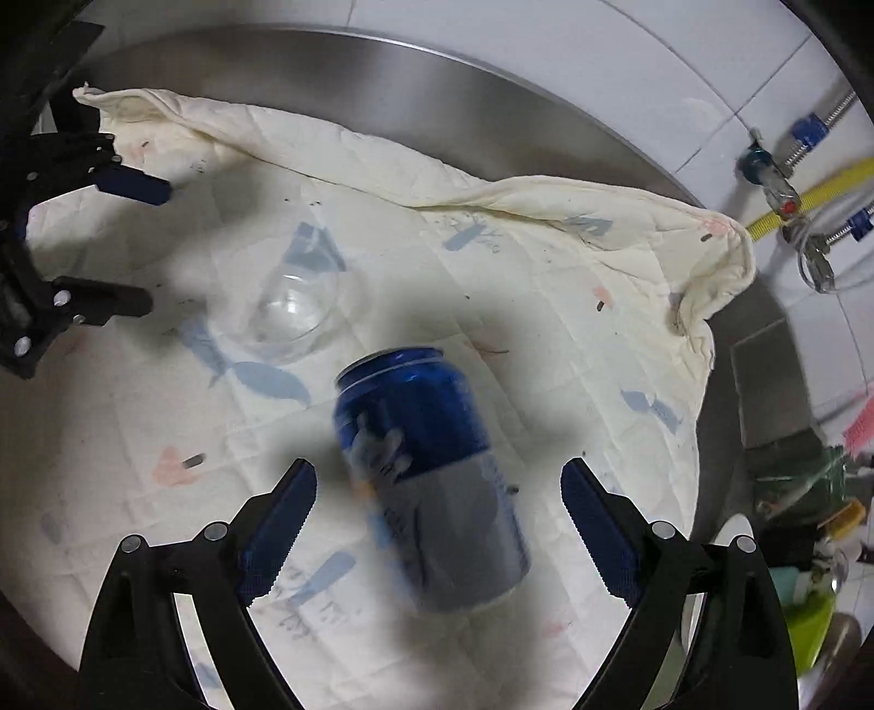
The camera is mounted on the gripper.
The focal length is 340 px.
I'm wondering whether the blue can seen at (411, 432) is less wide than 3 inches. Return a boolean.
True
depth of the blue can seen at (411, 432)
The depth of the blue can seen at (411, 432) is 11.9 centimeters.
